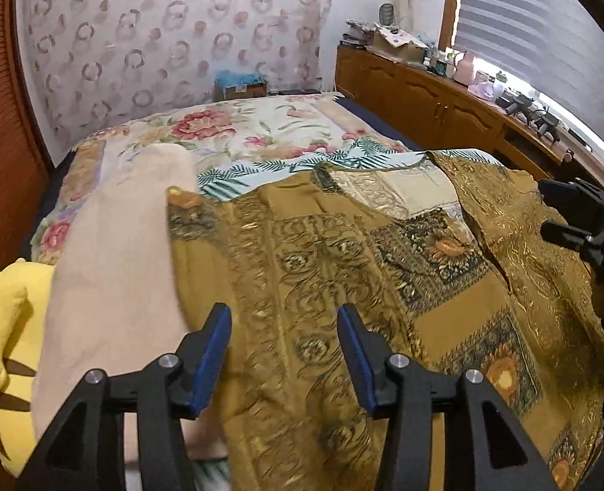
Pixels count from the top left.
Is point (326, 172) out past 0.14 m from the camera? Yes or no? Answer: yes
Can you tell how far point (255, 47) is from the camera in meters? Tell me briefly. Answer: Looks like 1.49 m.
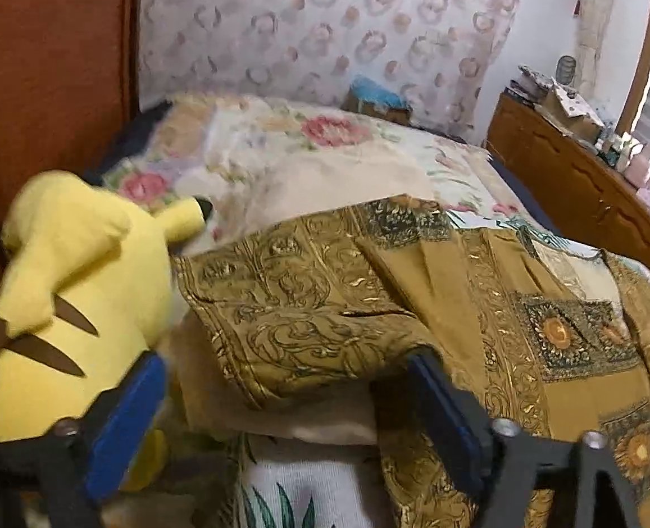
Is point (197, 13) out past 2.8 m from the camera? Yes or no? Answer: no
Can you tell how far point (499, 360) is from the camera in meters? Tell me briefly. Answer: Looks like 0.19 m.
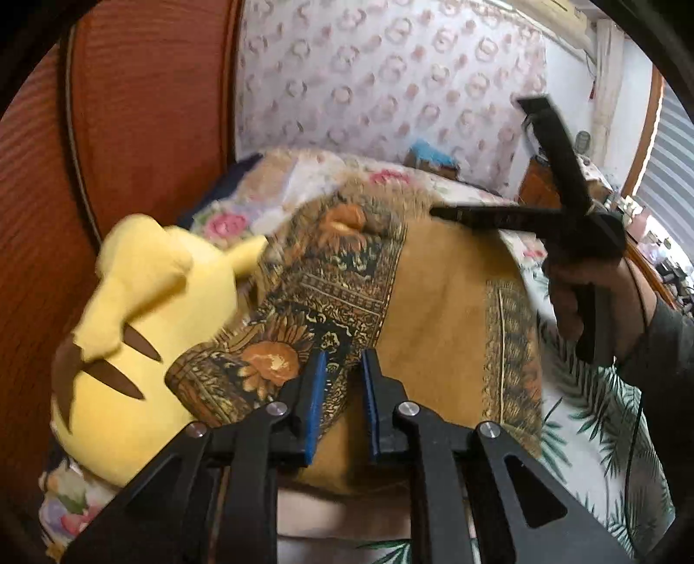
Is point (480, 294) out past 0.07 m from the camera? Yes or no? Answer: yes
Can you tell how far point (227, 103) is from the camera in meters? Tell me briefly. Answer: Looks like 0.76 m.
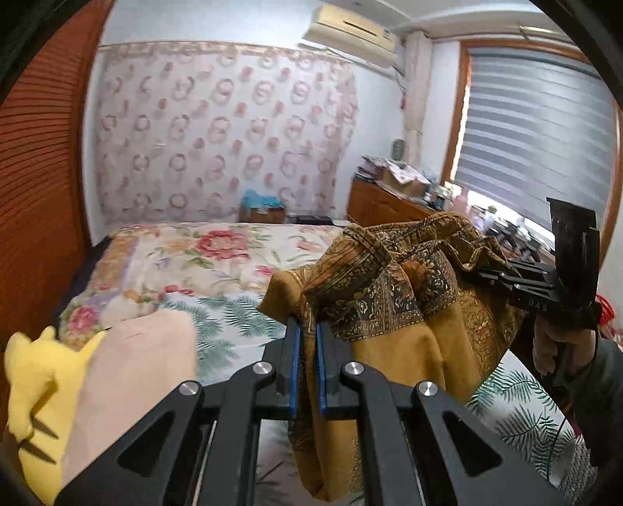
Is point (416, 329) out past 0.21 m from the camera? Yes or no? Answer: no
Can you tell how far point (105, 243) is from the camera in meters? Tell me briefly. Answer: Looks like 0.82 m.
